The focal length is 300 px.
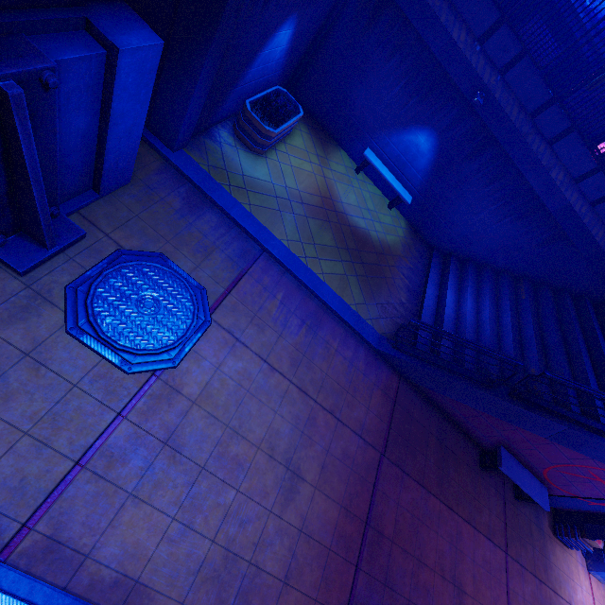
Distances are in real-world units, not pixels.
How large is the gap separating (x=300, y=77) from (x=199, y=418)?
10936mm

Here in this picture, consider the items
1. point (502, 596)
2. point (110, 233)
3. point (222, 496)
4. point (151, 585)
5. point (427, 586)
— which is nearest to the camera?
point (151, 585)

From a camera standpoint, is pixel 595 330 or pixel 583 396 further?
pixel 595 330

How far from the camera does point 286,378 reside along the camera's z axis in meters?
6.20

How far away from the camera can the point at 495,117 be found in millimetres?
8891

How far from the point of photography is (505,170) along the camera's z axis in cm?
973

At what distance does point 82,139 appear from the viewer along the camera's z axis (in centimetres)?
419

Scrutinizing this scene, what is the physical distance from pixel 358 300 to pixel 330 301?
44.0 inches

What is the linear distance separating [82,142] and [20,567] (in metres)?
5.23

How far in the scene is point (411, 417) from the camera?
796 centimetres

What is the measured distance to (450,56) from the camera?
839 cm

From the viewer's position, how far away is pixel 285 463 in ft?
18.1

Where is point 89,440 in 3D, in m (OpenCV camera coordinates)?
(-2.85, 1.84, 4.05)

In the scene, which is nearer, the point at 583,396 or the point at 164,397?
the point at 164,397

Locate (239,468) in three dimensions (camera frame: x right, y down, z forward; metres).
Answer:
(-1.04, 2.75, 5.01)

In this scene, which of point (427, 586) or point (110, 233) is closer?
point (110, 233)

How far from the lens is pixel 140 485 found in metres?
4.18

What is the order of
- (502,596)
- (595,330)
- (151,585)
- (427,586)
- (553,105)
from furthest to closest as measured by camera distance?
(595,330), (553,105), (502,596), (427,586), (151,585)

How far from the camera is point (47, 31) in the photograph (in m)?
3.09

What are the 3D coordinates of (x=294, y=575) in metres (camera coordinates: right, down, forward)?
(-0.13, 4.40, 4.88)

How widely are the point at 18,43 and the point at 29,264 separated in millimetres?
2662

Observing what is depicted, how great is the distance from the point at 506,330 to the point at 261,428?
872 cm

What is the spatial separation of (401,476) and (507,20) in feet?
38.0
